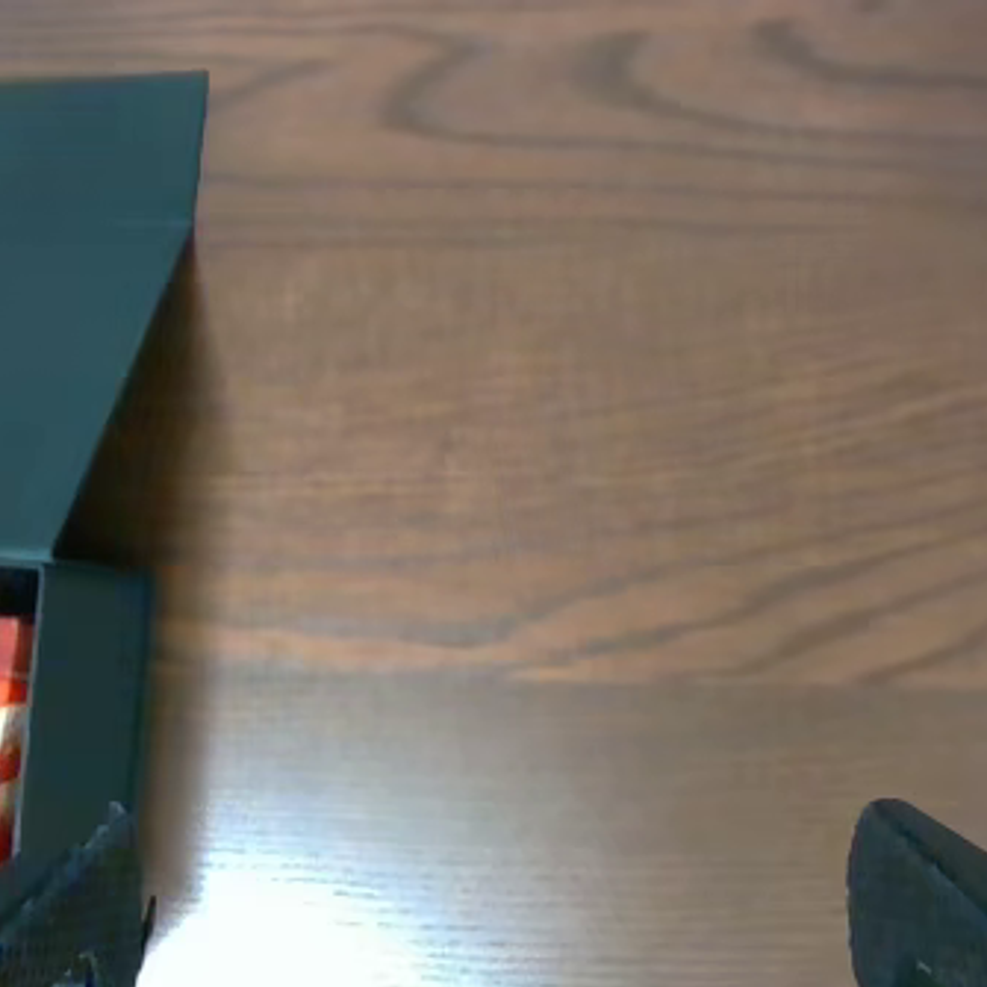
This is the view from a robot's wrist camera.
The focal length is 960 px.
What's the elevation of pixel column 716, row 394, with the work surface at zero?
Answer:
It's 0 mm up.
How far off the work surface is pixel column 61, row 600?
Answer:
Its height is 65 mm.
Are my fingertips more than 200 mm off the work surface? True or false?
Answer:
true
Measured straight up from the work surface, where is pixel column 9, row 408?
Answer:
Its height is 57 mm.
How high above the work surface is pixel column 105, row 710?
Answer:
Its height is 28 mm.
